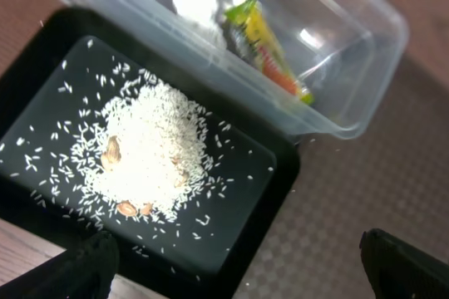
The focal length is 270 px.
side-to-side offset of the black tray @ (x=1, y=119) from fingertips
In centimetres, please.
21.2 cm left.
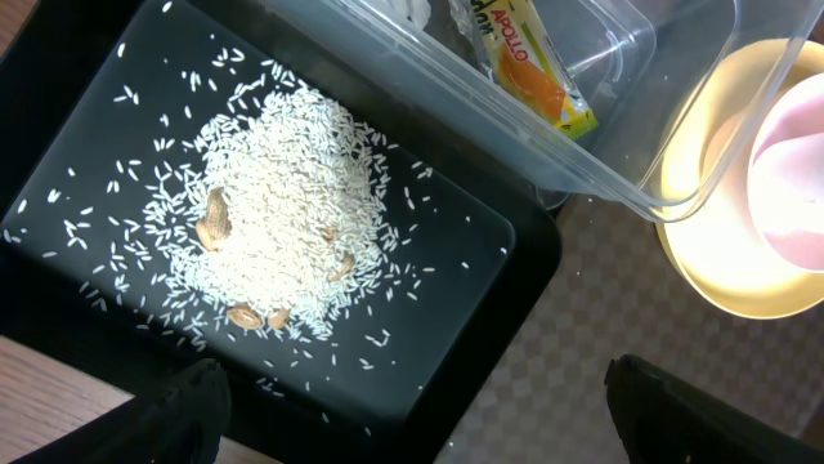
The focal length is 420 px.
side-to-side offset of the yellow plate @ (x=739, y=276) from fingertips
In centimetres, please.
23.3 cm right.
